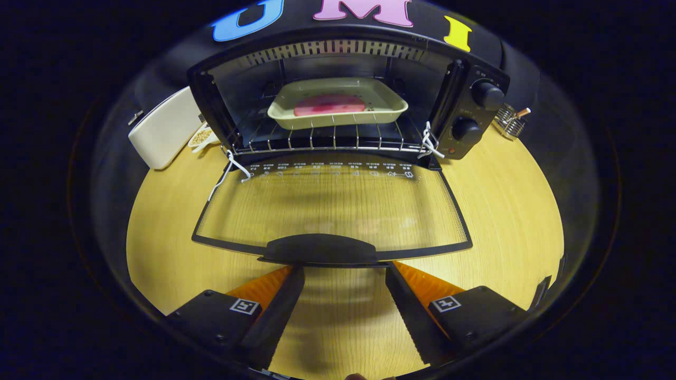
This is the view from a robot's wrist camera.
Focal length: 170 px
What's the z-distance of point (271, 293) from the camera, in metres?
Somewhere near 0.090 metres.
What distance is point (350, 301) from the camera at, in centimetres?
Roughly 13.9 centimetres from the viewpoint.
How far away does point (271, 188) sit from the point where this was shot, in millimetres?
Maybe 203 millimetres.
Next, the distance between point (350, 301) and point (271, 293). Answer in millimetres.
Roughly 85 millimetres in a straight line.
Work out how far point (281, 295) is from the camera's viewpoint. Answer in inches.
Point (281, 295) sits about 3.5 inches away.
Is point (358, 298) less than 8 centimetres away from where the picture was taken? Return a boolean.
False
